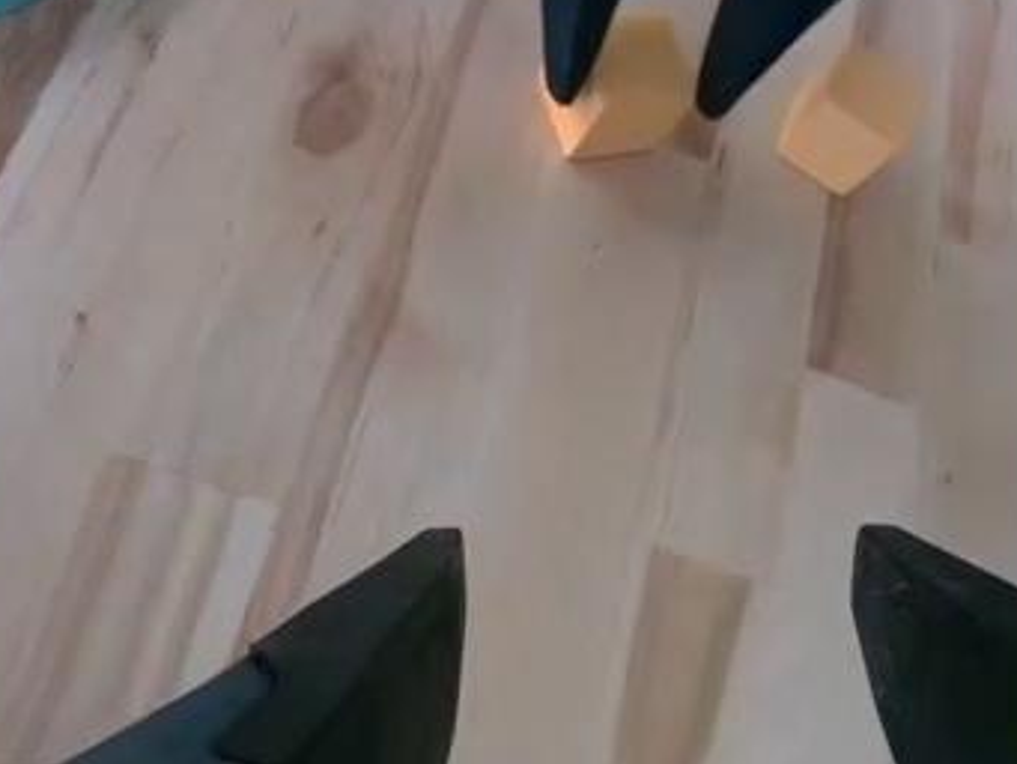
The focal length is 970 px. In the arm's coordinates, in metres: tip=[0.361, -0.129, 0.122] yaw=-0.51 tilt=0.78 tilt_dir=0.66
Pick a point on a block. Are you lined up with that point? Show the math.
Block: pixel (621, 117)
Where the gripper would land, going straight down: (425, 676)
Offset right in the image ≈ 0.041 m
Offset up in the image ≈ 0.151 m
Image right, in the arm's axes = (cos(yaw), sin(yaw)) = (cos(-0.51), sin(-0.51)) = (0.873, -0.488)
Image up, in the arm's axes = (-sin(yaw), cos(yaw)) = (0.488, 0.873)
Move = offset right · image right + offset up · image up = 0.041 · (0.873, -0.488) + 0.151 · (0.488, 0.873) = (0.109, 0.112) m
Goal = tip + move = (0.361, -0.129) + (0.109, 0.112) = (0.470, -0.017) m
Distance to move = √(0.109² + 0.112²) = 0.156 m
Lined up (within 0.02 m)? 0.156 ≥ 0.02, so no
